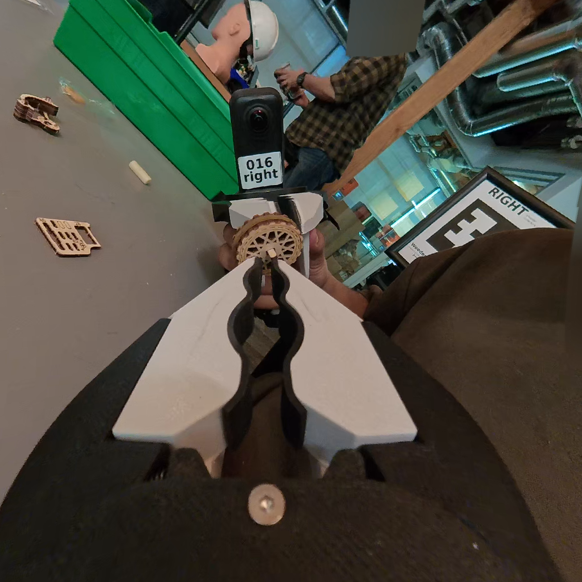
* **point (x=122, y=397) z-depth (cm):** 6.9
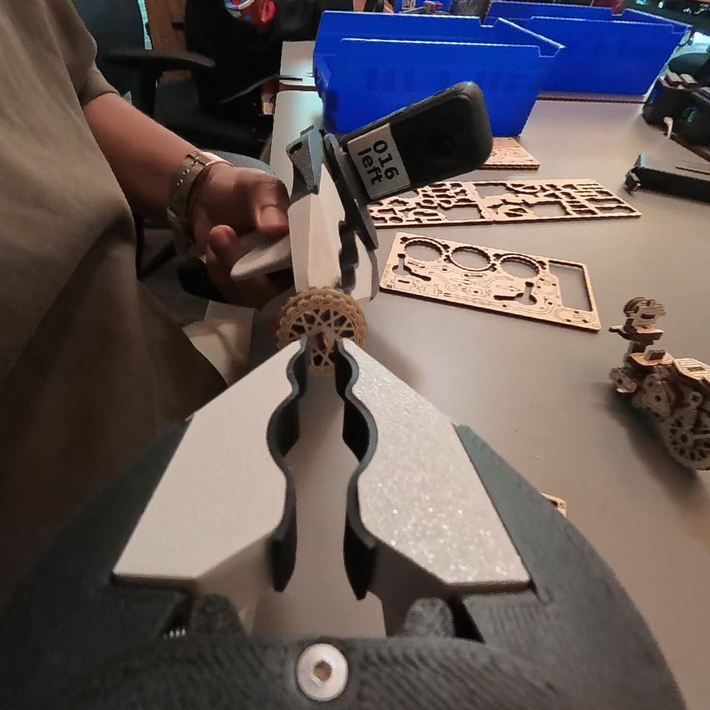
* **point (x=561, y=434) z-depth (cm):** 25.6
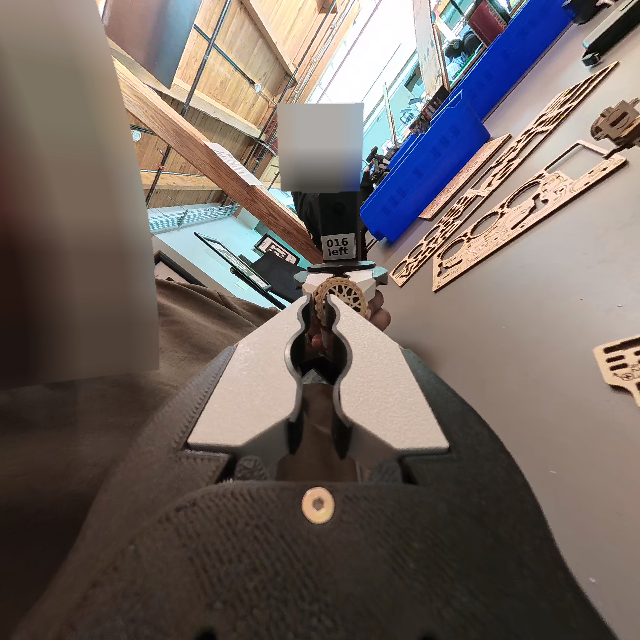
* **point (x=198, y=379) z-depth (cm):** 8.3
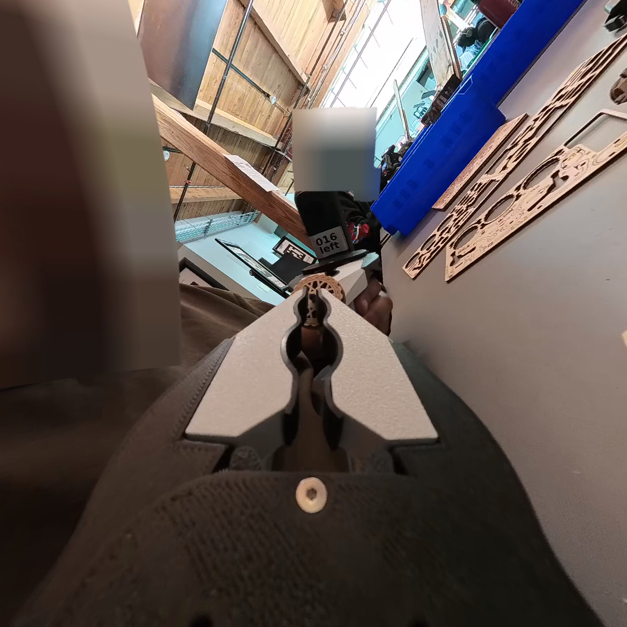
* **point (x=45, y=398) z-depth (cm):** 18.0
